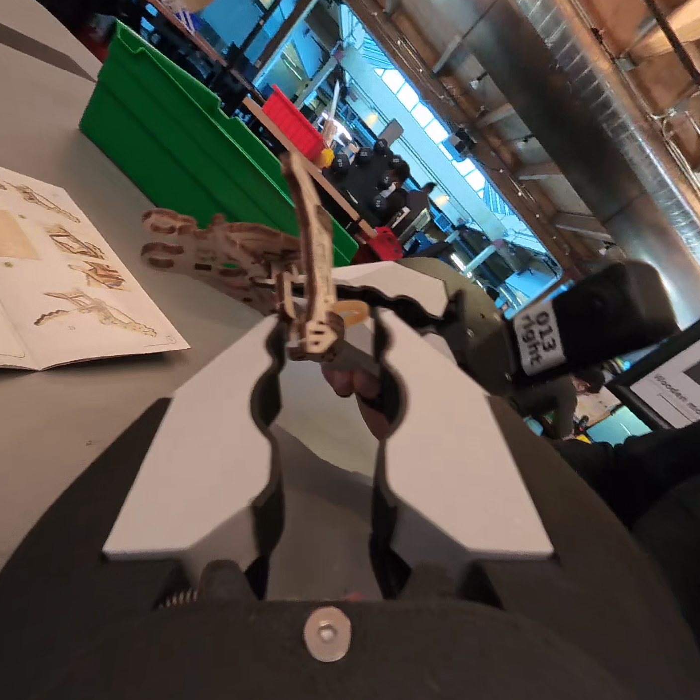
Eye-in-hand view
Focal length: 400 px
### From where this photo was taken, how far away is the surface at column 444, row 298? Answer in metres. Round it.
0.23m.

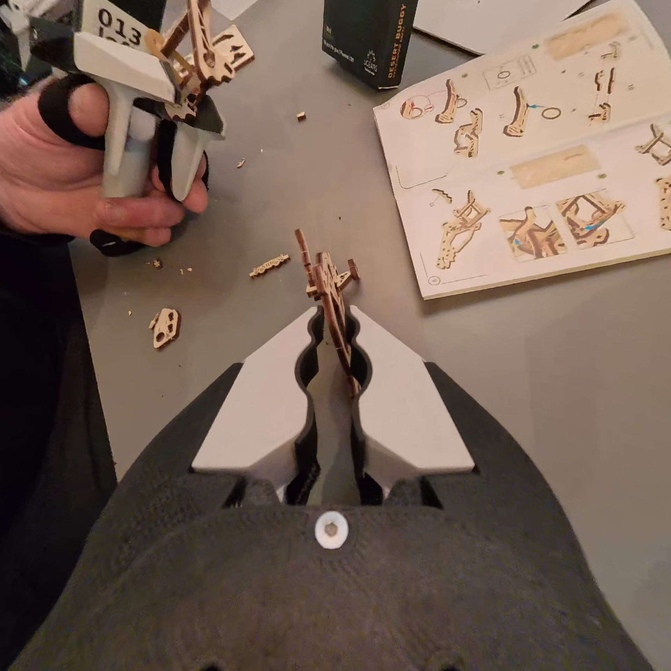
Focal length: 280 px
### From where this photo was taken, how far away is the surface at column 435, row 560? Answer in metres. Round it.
0.05m.

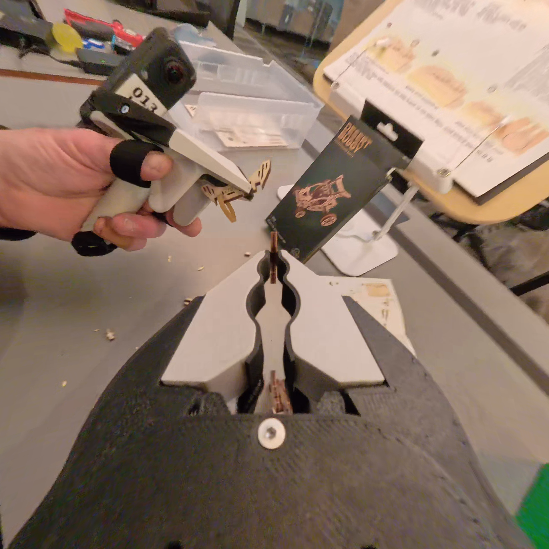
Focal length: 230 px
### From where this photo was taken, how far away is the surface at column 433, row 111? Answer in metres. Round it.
0.28m.

